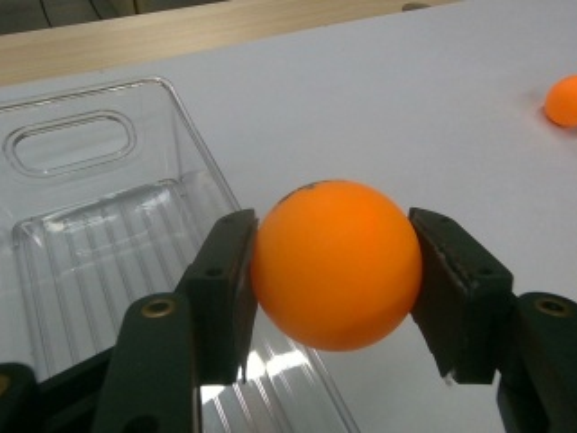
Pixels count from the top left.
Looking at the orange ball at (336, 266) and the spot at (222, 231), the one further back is the spot at (222, 231).
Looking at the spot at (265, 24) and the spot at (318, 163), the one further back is the spot at (265, 24).
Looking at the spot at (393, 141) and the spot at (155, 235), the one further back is the spot at (393, 141).
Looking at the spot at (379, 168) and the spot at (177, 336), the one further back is the spot at (379, 168).
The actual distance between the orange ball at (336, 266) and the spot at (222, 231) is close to 3.4 centimetres.
